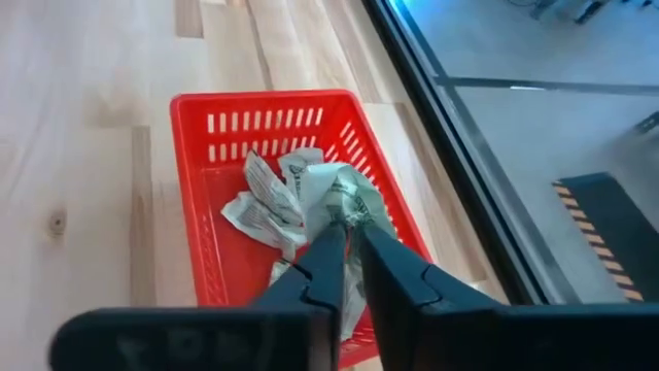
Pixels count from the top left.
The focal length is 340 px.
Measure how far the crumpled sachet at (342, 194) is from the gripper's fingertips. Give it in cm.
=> 1.7 cm
